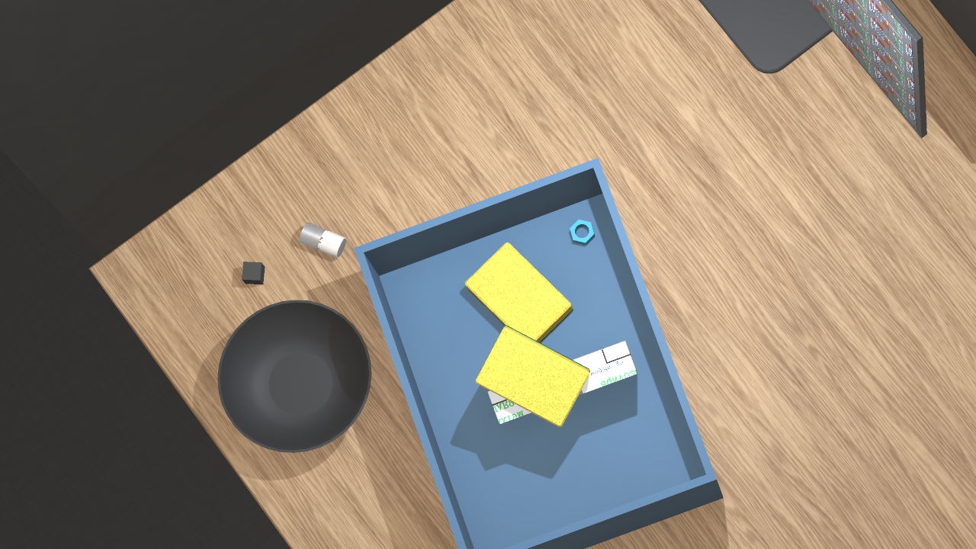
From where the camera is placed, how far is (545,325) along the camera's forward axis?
439.7 cm

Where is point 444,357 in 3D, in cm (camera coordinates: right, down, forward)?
(-5.0, 9.8, 443.2)

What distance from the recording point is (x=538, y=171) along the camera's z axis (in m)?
4.473

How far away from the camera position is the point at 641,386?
4395mm

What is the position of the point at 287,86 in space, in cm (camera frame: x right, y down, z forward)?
(-27.5, -25.9, 520.2)

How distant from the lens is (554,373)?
4296 millimetres

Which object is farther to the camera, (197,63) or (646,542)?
(197,63)

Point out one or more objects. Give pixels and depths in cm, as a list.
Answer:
- sponge (518,294): 441.0 cm
- nut (587,238): 443.0 cm

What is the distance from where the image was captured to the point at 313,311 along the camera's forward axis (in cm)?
443.2

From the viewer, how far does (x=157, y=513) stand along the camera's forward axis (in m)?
5.406

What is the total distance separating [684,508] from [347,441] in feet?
1.333

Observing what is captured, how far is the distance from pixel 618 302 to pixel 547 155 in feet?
0.656

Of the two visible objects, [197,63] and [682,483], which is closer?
[682,483]

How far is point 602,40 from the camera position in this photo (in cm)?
450.1

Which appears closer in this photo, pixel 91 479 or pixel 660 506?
pixel 660 506

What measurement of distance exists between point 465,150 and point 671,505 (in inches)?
20.13

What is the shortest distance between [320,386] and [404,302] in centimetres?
14.0

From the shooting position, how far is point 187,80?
4.951m
